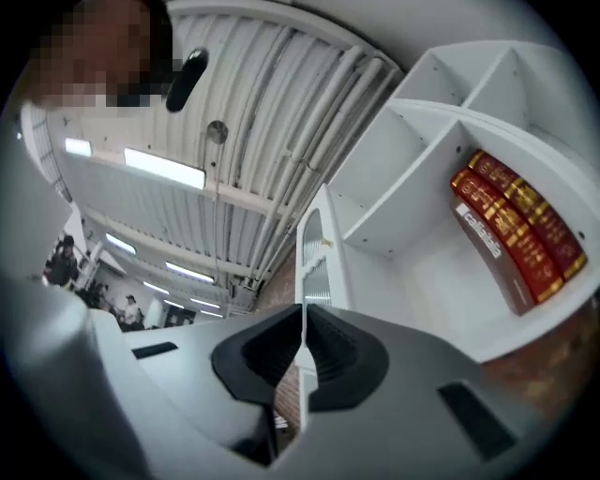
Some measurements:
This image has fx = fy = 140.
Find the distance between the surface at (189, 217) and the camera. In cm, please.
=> Estimated at 201.6 cm.
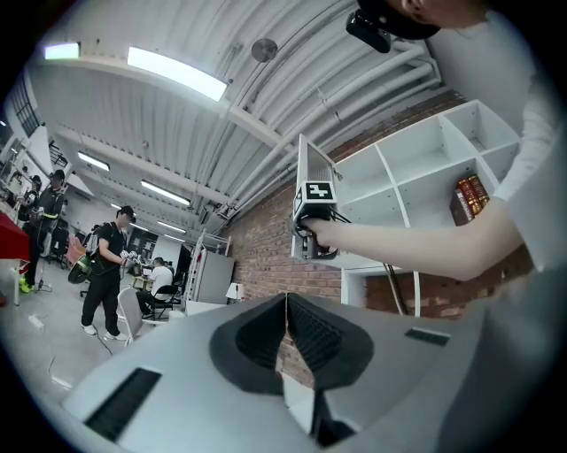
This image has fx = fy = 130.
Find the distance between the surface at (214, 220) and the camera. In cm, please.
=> Estimated at 361.3 cm.
